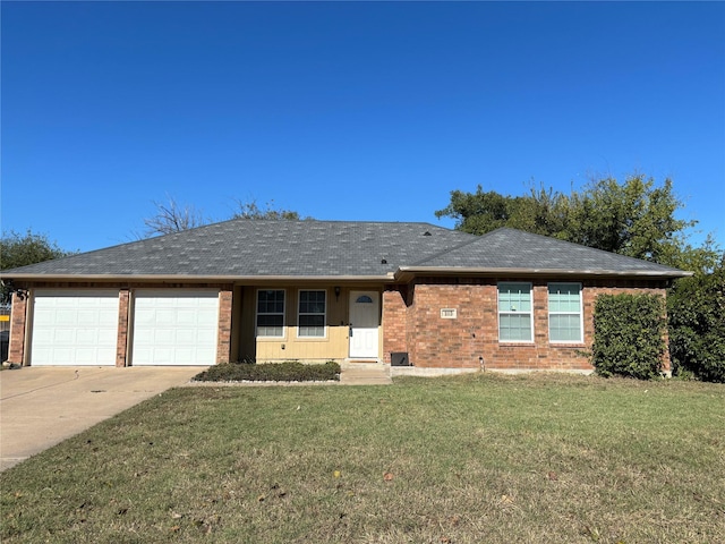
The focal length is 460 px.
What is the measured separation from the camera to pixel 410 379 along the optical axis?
10.8 meters

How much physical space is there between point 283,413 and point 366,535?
12.8ft

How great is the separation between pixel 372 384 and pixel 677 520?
6.73 m

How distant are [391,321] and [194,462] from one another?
29.7 feet

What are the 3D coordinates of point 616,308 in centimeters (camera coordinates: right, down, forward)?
(623, 90, 1121)

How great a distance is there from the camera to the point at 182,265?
13711mm

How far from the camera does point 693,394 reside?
28.8ft

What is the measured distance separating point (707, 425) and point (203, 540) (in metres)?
6.59

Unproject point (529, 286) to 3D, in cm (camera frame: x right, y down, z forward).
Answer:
(433, 37, 1185)

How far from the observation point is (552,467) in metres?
4.55

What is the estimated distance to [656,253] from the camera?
72.6 ft

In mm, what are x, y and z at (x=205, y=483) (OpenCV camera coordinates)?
(-1426, 1920, 4160)

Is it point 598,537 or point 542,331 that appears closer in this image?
point 598,537

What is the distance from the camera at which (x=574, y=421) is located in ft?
21.2

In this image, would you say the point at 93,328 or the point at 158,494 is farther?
the point at 93,328

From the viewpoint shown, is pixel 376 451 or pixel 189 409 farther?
pixel 189 409

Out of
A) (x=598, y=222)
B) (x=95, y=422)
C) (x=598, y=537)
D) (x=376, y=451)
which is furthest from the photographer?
(x=598, y=222)

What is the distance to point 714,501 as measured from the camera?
149 inches

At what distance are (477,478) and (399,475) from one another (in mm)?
724

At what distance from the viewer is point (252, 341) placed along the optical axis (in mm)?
14172

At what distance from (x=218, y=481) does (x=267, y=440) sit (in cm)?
130

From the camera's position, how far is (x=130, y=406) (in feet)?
25.2

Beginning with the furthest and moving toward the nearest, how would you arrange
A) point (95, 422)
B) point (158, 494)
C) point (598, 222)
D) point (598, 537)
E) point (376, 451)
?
point (598, 222)
point (95, 422)
point (376, 451)
point (158, 494)
point (598, 537)
